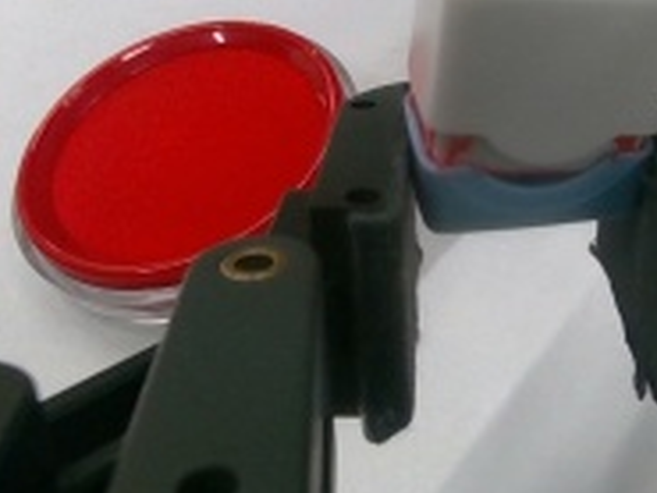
Q1. Assess if the point at (598, 299) is at a larger distance from the camera than the point at (264, 267). True or false?
A1. True

Q2. How much farther from the camera is the point at (44, 168) than the point at (463, 271)? Round it. Answer in a sentence.
A2. The point at (44, 168) is farther by 0.03 metres.

Q3. How far away from the viewer does the point at (481, 143) sit? Round it. Answer in a sentence.
A3. It's roughly 0.09 metres from the lens.

